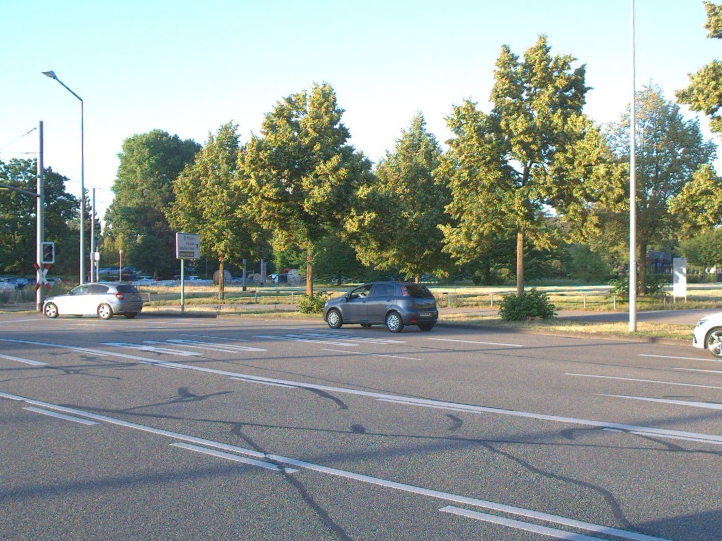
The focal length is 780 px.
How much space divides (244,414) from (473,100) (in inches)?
734

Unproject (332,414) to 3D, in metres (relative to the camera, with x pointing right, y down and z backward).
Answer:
(-0.32, 1.55, -8.87)

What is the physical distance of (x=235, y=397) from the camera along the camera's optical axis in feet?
32.9

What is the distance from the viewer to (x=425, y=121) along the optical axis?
40.4 m

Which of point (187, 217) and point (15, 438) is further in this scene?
point (187, 217)

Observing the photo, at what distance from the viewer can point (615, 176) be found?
2436 centimetres

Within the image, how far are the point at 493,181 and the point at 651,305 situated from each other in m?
10.5

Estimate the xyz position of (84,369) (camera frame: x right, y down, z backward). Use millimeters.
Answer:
(-4581, 1562, -13032)

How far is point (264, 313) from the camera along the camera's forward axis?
112 feet

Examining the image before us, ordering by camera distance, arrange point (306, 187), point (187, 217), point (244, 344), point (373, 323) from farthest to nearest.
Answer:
point (187, 217) → point (306, 187) → point (373, 323) → point (244, 344)

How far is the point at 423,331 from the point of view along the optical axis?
23.5m

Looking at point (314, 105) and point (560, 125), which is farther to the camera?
point (314, 105)

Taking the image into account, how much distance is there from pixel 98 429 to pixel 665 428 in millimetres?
5882

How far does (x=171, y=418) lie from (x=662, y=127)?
2802 cm

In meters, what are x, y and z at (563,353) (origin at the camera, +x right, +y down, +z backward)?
(4.34, 1.70, -16.68)

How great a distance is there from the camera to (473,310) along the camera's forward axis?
110 feet

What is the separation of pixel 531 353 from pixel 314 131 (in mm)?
18063

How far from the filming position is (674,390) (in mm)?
11181

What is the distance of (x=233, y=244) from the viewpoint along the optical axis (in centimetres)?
4459

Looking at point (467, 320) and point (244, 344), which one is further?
point (467, 320)

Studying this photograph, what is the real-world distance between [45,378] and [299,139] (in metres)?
23.2

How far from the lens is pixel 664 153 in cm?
3299

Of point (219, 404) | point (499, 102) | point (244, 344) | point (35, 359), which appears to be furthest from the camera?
point (499, 102)
